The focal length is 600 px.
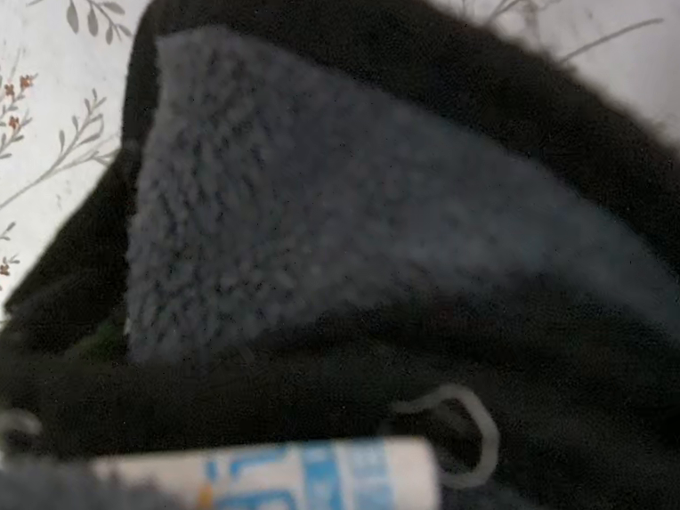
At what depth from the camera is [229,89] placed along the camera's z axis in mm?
65

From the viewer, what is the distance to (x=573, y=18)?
18.6 cm

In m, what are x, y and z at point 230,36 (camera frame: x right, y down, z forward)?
(-0.012, -0.021, 0.065)

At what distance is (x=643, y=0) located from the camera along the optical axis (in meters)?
0.185

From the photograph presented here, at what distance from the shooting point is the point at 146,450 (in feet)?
0.190

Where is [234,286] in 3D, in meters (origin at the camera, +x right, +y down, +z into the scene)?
(-0.012, 0.003, 0.064)

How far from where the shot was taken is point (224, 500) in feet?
0.178

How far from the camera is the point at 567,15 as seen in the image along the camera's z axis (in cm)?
18.6

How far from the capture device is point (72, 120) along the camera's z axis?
0.650 feet

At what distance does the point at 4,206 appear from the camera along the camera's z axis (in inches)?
7.91

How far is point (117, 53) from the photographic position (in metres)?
0.196
